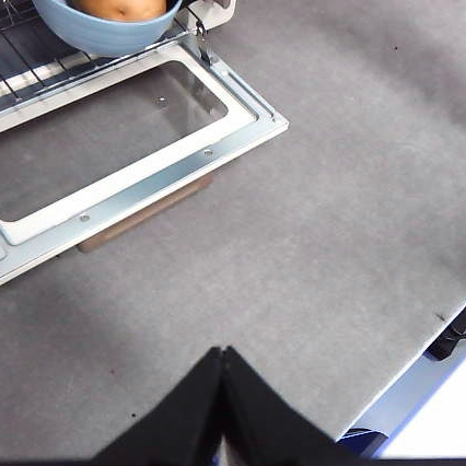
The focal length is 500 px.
Query: Which vertical image direction should the gripper follow to line up with the blue bowl at <90, 33>?
Result: Up.
Query: Given the oven at <39, 142>, is the blue bowl at <90, 33> down or up from it in the picture?
Result: Up.
Query: which direction should the gripper slide sideways so it gets farther from the blue bowl at <90, 33>?
Result: Right.
Query: In the picture, does the oven at <39, 142> sit to the left or to the right of the jaws of the gripper?
Result: Left.
